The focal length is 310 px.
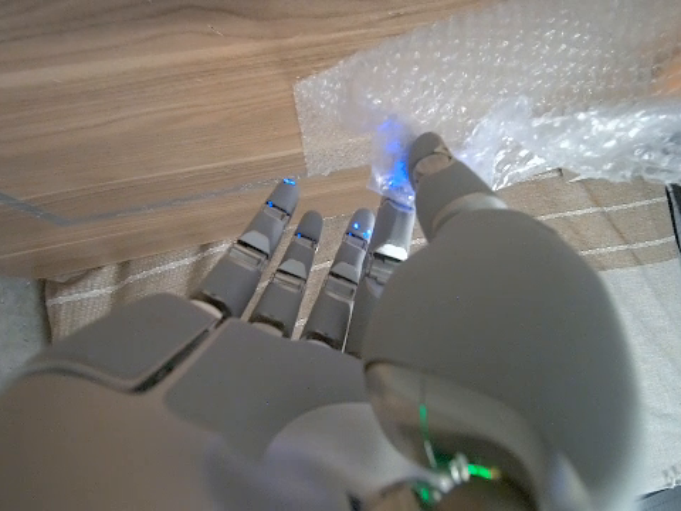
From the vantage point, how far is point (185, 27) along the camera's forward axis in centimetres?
23.8

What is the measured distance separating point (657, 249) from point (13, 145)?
1.360m

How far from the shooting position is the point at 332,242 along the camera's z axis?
0.787 metres

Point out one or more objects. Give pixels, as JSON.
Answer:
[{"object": "bubble wrap", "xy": [565, 85]}]

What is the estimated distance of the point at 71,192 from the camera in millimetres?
399

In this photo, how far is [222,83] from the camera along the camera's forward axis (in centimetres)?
29.5

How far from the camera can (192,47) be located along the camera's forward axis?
255 mm

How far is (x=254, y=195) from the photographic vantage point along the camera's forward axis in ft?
1.788

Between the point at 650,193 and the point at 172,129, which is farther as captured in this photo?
the point at 650,193

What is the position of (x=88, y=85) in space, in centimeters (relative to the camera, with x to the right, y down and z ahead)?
(-20.4, -12.7, 26.3)

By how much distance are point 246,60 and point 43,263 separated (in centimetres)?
59.2

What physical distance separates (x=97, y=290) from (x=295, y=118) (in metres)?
0.626

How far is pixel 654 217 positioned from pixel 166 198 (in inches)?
49.27

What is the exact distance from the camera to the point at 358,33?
0.921ft

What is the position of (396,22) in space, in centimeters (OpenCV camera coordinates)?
(4.9, -18.6, 27.9)

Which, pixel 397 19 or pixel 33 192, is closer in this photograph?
pixel 397 19

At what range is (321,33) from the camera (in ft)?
0.892

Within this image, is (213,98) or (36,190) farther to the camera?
(36,190)
